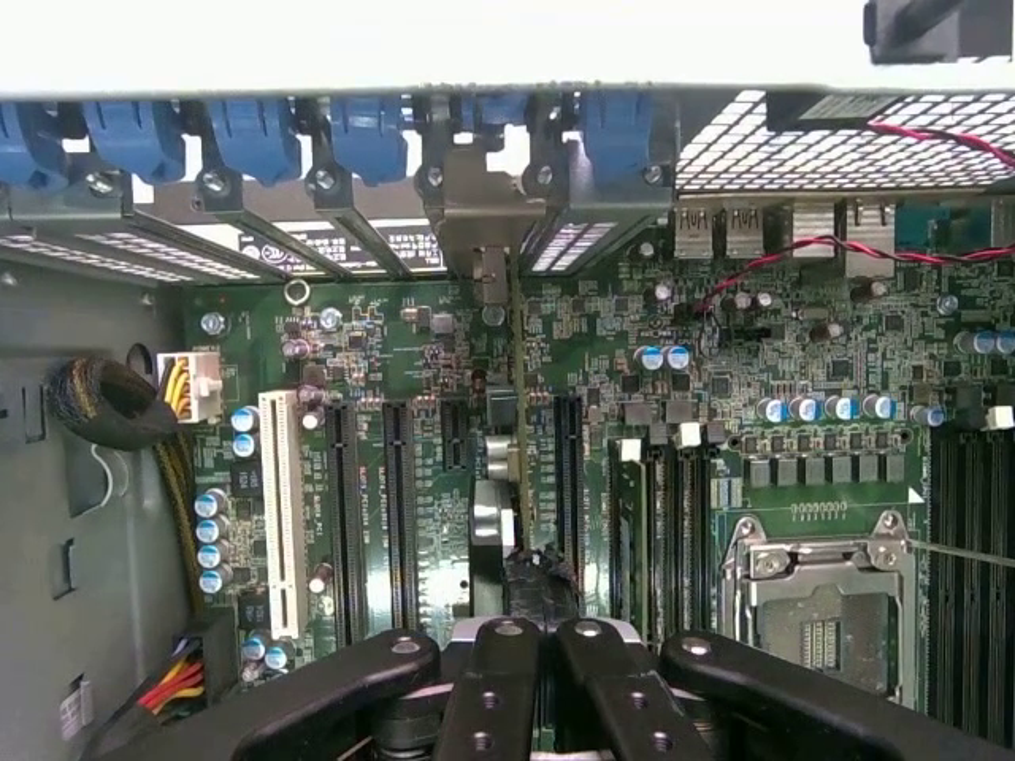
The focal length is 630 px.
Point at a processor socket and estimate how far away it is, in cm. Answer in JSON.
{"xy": [822, 603], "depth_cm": 23.5}
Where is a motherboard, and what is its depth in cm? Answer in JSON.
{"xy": [714, 463], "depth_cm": 23.2}
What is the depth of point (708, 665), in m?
0.097
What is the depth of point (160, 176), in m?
0.109
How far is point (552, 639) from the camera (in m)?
0.114
